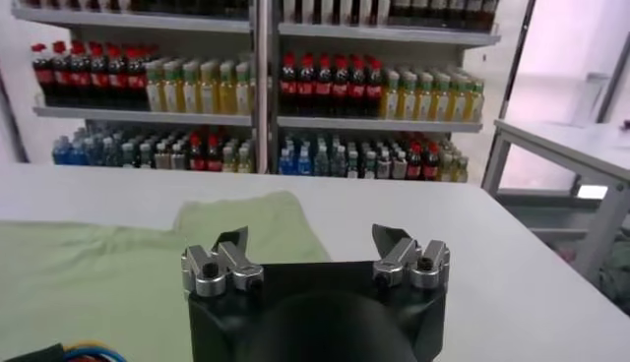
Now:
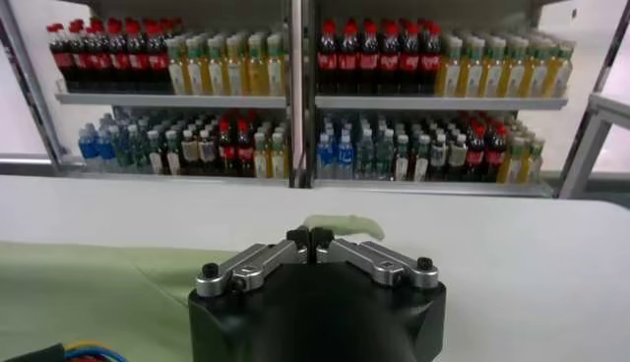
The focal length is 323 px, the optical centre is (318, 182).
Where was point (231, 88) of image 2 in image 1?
[203, 107]
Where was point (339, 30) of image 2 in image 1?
[298, 62]
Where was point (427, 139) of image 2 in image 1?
[373, 154]
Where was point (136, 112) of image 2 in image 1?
[110, 127]
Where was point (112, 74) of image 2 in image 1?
[92, 91]
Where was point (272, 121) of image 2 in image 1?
[239, 138]
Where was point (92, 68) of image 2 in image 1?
[72, 85]
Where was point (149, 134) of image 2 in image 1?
[123, 146]
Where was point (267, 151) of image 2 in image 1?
[234, 164]
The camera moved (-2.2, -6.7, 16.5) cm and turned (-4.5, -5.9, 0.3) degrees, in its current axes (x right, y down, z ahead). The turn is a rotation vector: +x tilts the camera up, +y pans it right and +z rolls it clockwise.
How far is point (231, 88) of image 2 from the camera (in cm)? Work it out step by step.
In image 1: (203, 107)
Lens distortion: small
With the camera's turn undone = (203, 107) rotated by (4.5, 5.9, -0.3) degrees = (237, 83)
Disparity in x = 237 − 231 = 6 px, too small to triangulate
Depth ≈ 117.1 cm
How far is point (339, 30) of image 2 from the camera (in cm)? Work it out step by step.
In image 1: (298, 62)
Lens distortion: small
With the camera's turn undone = (298, 62) rotated by (4.5, 5.9, -0.3) degrees = (330, 32)
Disparity in x = 330 − 339 = -9 px, too small to triangulate
Depth ≈ 125.5 cm
